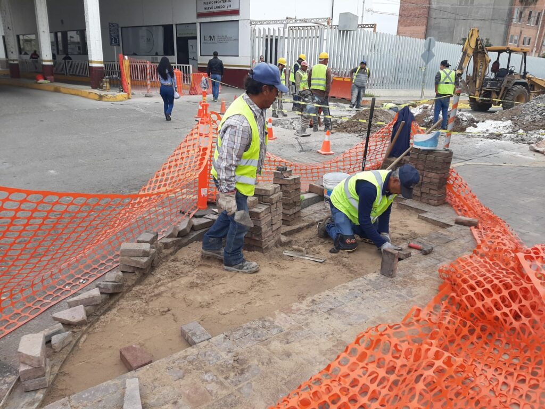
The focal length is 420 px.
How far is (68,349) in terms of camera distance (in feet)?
9.99

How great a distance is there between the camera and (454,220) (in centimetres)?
542

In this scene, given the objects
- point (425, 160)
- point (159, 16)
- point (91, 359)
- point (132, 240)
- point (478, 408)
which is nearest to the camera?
point (478, 408)

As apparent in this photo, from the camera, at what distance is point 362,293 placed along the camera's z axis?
364 centimetres

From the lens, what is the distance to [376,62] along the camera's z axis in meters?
20.8

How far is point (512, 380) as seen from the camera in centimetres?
262

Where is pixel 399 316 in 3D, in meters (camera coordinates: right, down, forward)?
(1.03, 0.91, 3.37)

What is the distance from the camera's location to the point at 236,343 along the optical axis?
2.88 m

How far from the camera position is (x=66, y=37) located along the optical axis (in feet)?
90.8

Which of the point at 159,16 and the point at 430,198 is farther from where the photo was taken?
the point at 159,16

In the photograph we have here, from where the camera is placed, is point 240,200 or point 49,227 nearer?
point 240,200

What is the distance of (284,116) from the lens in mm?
13875

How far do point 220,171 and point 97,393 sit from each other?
1989 mm

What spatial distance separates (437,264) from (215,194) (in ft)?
9.35

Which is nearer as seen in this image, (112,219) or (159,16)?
(112,219)

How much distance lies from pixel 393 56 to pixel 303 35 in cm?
514

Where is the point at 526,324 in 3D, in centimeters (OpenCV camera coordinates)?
(180, 85, 295)

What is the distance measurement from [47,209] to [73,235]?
105 centimetres

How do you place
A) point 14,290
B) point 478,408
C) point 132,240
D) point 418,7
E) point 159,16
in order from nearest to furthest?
point 478,408
point 14,290
point 132,240
point 159,16
point 418,7

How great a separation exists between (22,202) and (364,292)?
2.90 metres

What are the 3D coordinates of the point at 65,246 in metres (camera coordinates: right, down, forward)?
(-2.25, 0.45, 4.53)

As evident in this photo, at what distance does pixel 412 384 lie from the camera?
232 cm

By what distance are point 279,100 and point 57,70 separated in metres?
18.7
